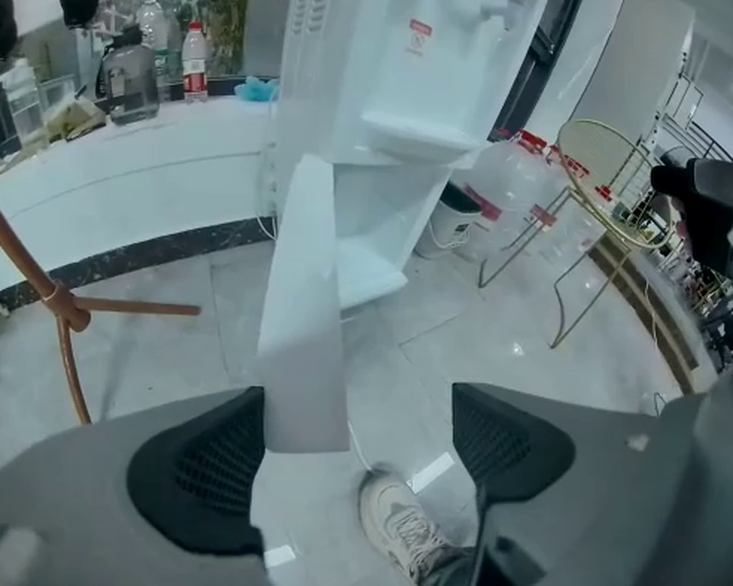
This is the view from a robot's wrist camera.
<question>From the camera's point of view, is the surface at (367,354) or the surface at (554,225) farther away?</question>
<answer>surface at (554,225)</answer>
<question>Which one is deeper in the image, the surface at (559,328) or the surface at (312,146)?</question>
<answer>surface at (559,328)</answer>
<question>How far would I have to move to get from the surface at (312,146) to the surface at (554,225) in a straight line? [inches] Leave out the unit.</question>
<answer>49.4</answer>
<question>What's the depth of the surface at (535,354) in this frame? [inches] Leave out the unit.</question>
<answer>26.5</answer>
<question>Which sits further from the lens, the surface at (437,123) or the surface at (224,121)?</question>
<answer>surface at (224,121)</answer>
